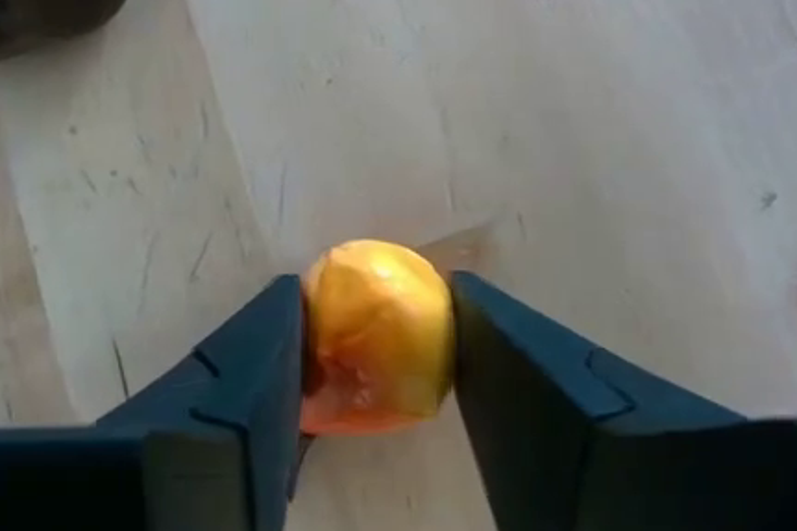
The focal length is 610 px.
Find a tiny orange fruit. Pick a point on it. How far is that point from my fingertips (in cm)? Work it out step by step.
Where the fingertips would meet: pixel (388, 308), depth ≈ 10.9 cm
Tiny orange fruit: pixel (374, 324), depth ≈ 9.3 cm
Forward = object depth − fingertip depth = 9.3 − 10.9 = -1.6 cm
Right of the fingertips ≈ -0.4 cm
Down from the fingertips ≈ 0.0 cm
Straight-line distance = √(forward² + right² + down²) = √((-1.6)² + (-0.4)² + 0.0²) = 1.6 cm
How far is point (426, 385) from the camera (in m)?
0.09
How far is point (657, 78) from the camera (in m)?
0.12
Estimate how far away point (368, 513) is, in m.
0.11
